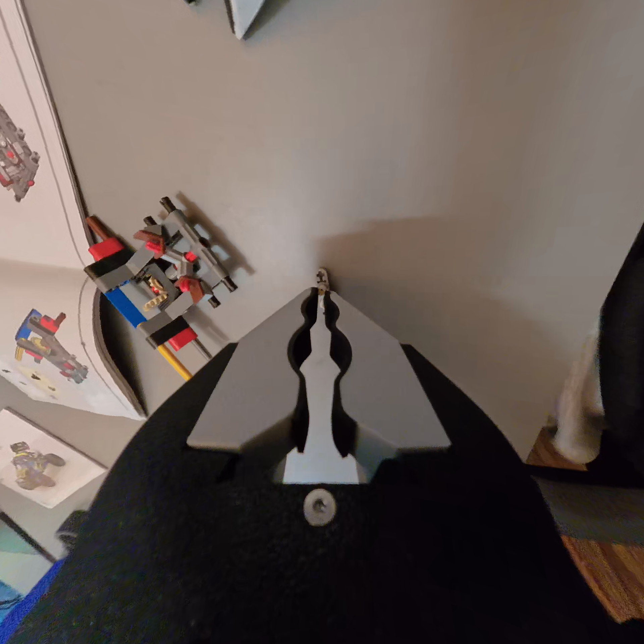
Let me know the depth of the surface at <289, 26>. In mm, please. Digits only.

108

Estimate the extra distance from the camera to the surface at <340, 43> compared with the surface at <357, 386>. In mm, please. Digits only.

29

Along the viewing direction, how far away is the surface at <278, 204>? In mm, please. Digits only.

141

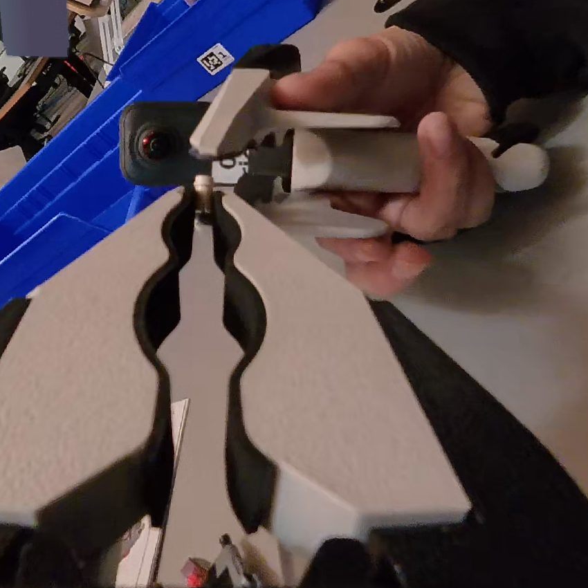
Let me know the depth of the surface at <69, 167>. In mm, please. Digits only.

586

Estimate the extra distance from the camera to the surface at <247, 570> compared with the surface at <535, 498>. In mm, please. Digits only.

178

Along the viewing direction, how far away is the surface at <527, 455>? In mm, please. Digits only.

79

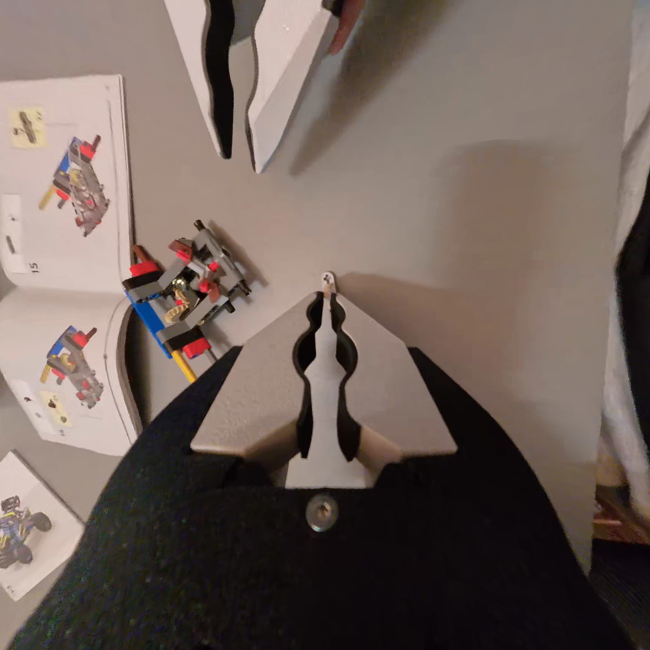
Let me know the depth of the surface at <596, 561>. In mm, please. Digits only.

213

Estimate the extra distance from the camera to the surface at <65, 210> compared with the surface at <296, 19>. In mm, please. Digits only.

99

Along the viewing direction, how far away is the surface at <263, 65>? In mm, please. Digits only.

100

